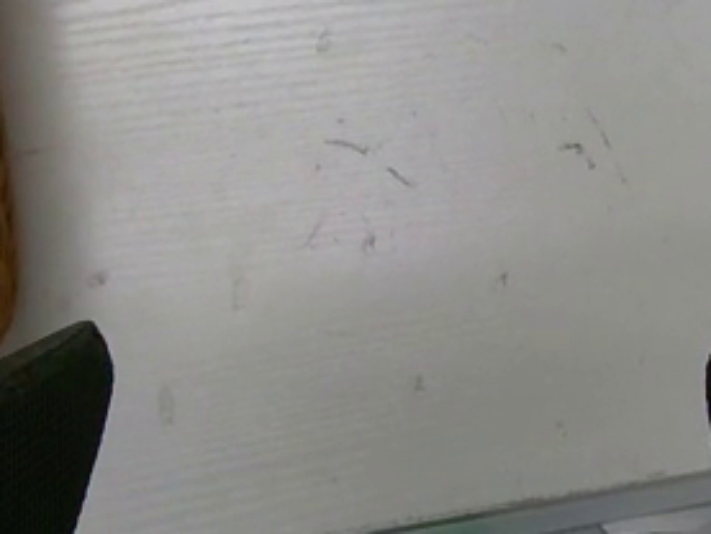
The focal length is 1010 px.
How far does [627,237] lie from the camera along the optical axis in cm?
37.2

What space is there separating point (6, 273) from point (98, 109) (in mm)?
67

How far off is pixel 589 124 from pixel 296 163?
0.110 m

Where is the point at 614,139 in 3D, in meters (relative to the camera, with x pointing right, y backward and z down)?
(0.098, -0.371, -0.048)

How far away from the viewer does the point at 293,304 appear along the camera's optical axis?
14.68 inches

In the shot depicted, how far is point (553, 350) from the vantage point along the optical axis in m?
0.372

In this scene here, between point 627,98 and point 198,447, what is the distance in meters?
0.205

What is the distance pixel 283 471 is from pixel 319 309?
0.061 m

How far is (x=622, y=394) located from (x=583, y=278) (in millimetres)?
46

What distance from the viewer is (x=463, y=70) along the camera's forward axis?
1.218 feet

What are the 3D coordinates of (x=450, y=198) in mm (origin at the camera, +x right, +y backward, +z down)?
(36, -372, -25)

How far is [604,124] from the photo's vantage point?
14.60 inches

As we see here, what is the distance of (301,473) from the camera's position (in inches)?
14.71

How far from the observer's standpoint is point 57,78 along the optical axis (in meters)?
0.372

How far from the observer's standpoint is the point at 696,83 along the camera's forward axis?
0.371 m

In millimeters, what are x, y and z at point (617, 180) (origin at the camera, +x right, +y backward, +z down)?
(99, -371, -32)

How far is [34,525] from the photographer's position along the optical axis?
12.8 centimetres

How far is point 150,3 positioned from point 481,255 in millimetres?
152
